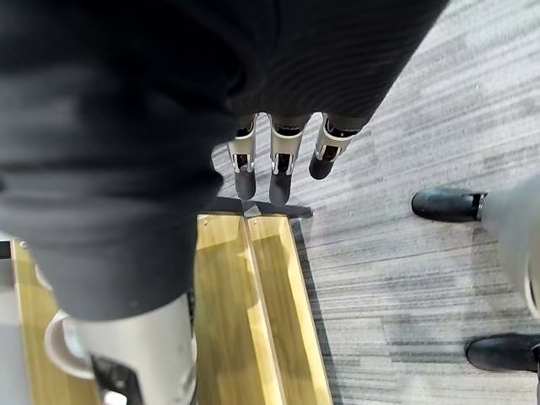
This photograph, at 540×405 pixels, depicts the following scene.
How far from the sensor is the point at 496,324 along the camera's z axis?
0.467 m

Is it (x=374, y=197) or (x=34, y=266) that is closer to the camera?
(x=34, y=266)

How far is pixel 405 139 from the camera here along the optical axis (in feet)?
1.793

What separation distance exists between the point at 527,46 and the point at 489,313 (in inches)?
19.63

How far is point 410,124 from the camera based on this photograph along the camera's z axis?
541 millimetres

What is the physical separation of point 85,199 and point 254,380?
46.1 cm

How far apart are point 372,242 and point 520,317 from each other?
0.281 meters

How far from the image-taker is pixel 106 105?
3.7 centimetres

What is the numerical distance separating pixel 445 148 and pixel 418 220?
6.01 inches

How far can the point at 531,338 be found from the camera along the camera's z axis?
435 mm

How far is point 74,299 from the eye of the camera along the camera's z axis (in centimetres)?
4.7

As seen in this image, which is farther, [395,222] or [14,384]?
[395,222]

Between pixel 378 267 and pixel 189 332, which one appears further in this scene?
pixel 378 267

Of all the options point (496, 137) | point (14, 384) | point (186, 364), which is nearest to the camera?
point (186, 364)

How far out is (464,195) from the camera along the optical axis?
473 millimetres

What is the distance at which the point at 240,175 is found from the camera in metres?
0.166

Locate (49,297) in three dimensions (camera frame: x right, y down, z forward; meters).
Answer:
(-0.309, 0.123, 0.363)

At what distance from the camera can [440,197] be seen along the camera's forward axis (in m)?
0.493

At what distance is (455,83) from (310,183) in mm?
356

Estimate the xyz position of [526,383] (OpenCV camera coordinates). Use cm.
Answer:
(47.9, 31.2, 44.0)

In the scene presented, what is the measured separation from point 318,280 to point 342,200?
0.694 feet

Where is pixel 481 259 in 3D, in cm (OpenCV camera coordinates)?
(41.6, 9.0, 48.0)

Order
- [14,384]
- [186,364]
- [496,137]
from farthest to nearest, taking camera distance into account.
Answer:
[496,137]
[14,384]
[186,364]
